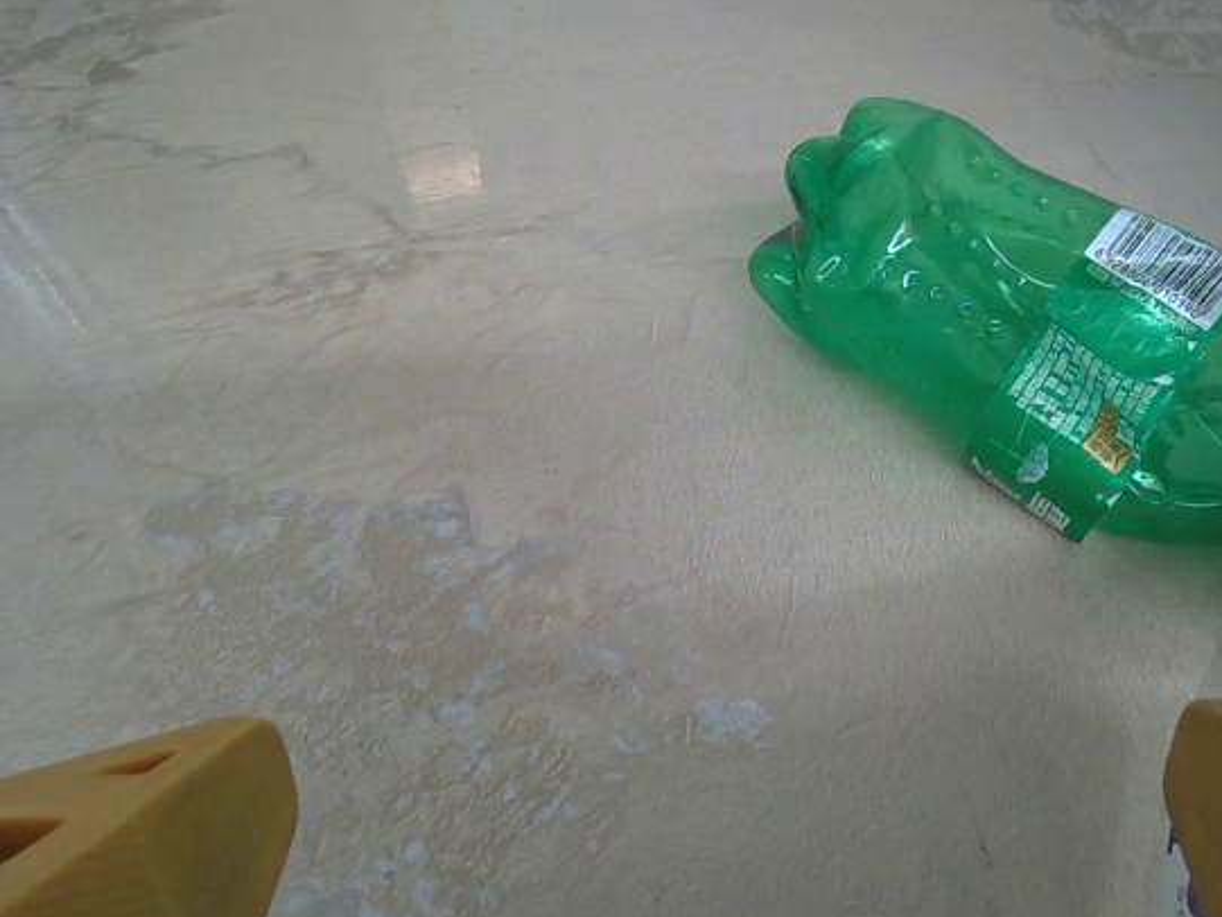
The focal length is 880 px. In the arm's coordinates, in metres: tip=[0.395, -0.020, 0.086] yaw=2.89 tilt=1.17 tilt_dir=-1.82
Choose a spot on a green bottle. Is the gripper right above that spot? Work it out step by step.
Green bottle: pixel (1101, 362)
Going straight down, the gripper lands at: (721, 907)
Gap right in the image ≈ 0.078 m
Gap up in the image ≈ 0.094 m
Image right, in the arm's axes = (cos(yaw), sin(yaw)) = (cos(2.89), sin(2.89)) = (-0.969, 0.249)
Image up, in the arm's axes = (-sin(yaw), cos(yaw)) = (-0.249, -0.969)
Move = gap right · image right + gap up · image up = 0.078 · (-0.969, 0.249) + 0.094 · (-0.249, -0.969) = (-0.099, -0.072) m
New position = tip + move = (0.395, -0.020) + (-0.099, -0.072) = (0.296, -0.092) m
Distance to move = √((-0.099)² + (-0.072)²) = 0.122 m
Lined up (within 0.02 m)? 0.122 ≥ 0.02, so no
